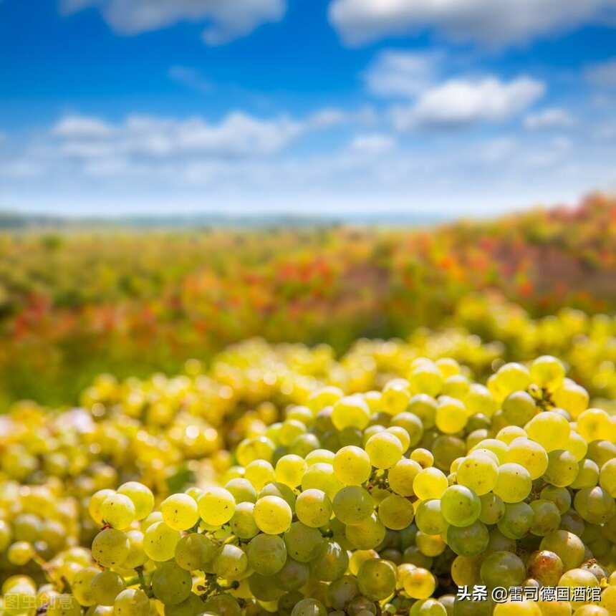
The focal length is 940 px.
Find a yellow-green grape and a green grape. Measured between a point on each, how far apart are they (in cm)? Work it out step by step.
Yellow-green grape: pixel (478, 473), depth: about 30.4 cm
Green grape: pixel (549, 430), depth: about 32.3 cm
Gap across the image: about 3.0 cm
Depth gap = 32.3 - 30.4 = 1.9 cm
Straight-line distance = sqrt(gap across the image^2 + depth gap^2) = sqrt(3.0^2 + 1.9^2) = 3.6 cm
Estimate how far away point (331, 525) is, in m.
0.319
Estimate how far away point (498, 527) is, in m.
0.311
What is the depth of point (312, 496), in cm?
30.8
